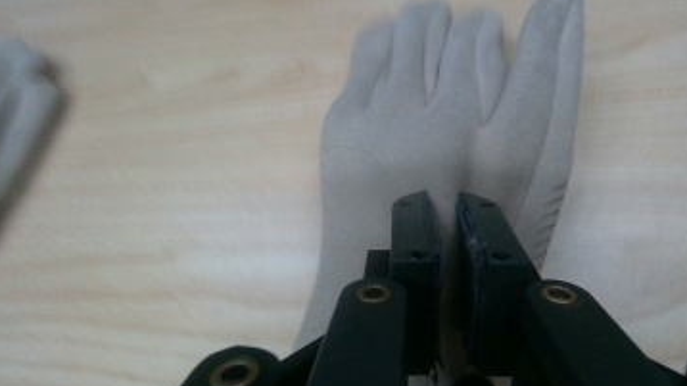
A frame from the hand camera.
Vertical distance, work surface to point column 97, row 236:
0.0 cm.
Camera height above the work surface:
13.0 cm.
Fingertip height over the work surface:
2.7 cm.
